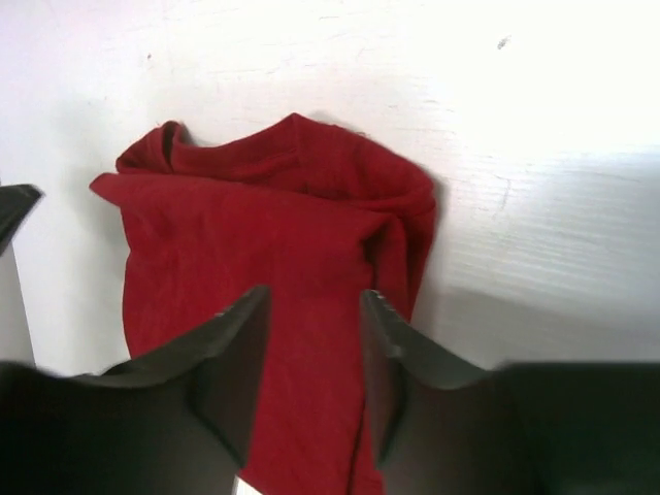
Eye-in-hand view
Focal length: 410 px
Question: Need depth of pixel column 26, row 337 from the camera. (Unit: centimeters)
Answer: 76.1

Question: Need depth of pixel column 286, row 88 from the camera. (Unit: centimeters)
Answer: 23.0

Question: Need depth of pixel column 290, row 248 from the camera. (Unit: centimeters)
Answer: 21.5

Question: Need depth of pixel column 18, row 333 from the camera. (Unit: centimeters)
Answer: 74.7

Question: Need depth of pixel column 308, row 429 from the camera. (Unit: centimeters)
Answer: 23.5

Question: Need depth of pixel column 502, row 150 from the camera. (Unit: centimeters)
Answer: 16.3

